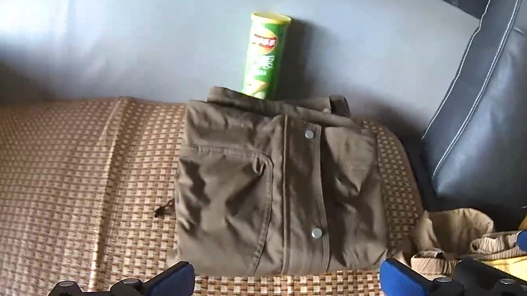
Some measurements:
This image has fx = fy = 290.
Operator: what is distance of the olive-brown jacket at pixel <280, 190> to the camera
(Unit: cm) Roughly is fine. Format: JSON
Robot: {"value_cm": 40}
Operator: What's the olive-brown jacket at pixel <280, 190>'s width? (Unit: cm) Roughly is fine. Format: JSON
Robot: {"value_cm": 32}
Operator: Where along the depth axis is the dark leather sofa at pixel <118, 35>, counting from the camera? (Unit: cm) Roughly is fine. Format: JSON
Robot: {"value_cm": 47}
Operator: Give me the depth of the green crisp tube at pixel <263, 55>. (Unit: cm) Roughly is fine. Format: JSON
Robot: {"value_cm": 48}
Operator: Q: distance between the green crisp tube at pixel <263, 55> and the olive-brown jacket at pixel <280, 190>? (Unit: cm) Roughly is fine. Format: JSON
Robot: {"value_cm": 25}
